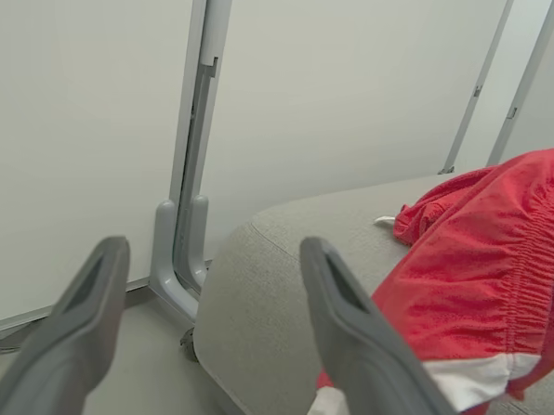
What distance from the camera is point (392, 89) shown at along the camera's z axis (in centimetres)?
120.9

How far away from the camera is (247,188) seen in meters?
0.97

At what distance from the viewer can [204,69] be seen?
76.5 centimetres

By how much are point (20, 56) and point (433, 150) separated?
4.229 feet

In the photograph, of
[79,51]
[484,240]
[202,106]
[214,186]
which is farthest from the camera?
[214,186]

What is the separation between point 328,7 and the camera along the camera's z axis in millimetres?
914

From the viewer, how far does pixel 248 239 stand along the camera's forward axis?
58.0 cm

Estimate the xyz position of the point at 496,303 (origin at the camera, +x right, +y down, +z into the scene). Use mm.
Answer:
(95, 42, 206)

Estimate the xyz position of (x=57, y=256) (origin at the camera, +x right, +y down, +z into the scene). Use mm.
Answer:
(-354, 80, 700)

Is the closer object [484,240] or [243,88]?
[484,240]

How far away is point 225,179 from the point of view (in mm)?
910

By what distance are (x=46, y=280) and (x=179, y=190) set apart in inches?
11.06

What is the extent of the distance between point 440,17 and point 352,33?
35.8 cm

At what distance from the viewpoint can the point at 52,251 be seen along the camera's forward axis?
692mm

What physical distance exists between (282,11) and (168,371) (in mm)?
672

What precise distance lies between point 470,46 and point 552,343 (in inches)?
53.16

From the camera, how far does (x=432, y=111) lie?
1414mm

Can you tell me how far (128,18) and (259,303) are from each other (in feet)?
1.45

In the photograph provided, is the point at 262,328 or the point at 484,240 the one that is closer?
the point at 484,240

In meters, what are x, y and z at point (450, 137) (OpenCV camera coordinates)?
(0.577, -0.233, 1.589)

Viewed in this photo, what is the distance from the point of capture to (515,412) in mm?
367

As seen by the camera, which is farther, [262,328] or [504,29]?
[504,29]

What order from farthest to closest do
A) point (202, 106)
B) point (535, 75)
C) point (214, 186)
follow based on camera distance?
point (535, 75) > point (214, 186) > point (202, 106)
